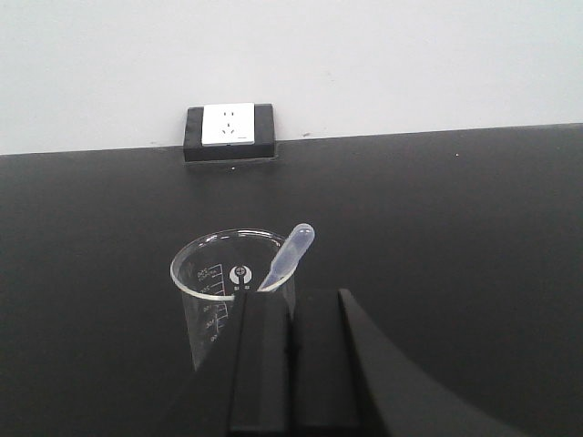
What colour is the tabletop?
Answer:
The tabletop is black.
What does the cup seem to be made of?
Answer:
Clear glass or plastic
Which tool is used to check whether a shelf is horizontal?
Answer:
A spirit level
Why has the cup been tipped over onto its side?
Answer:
It hasn't; it's standing upright.
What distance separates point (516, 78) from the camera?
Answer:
The range from the camera to point (516, 78) is 76.4 cm.
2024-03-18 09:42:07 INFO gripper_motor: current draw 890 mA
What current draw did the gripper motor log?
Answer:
The gripper motor logged a current draw of 890 mA.
